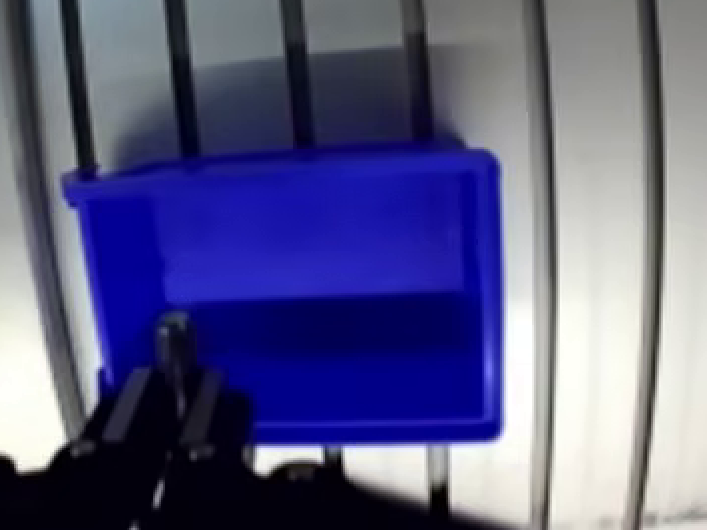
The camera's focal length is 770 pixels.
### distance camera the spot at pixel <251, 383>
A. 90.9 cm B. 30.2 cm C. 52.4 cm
B. 30.2 cm

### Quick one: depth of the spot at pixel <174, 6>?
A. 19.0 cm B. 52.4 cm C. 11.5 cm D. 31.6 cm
D. 31.6 cm

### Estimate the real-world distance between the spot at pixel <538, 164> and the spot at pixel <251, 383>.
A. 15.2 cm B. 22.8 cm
A. 15.2 cm

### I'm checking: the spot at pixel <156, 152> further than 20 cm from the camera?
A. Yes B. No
A. Yes

